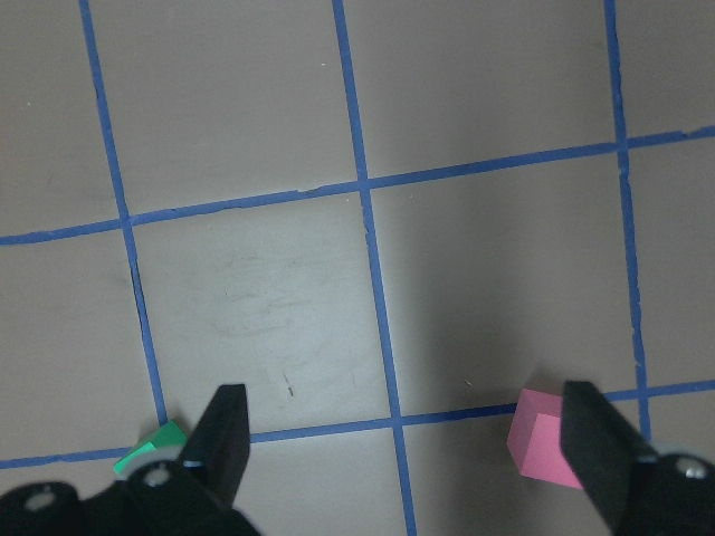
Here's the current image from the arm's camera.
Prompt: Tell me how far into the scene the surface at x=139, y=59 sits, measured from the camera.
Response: That's 49 centimeters.

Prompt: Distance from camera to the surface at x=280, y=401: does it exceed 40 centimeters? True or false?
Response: true

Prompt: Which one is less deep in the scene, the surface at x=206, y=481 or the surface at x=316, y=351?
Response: That's the surface at x=206, y=481.

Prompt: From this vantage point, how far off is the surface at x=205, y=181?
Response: Roughly 50 centimeters from the viewpoint.

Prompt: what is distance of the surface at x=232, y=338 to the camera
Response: 52 centimeters from the camera.

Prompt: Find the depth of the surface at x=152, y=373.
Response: Maybe 53 centimeters.

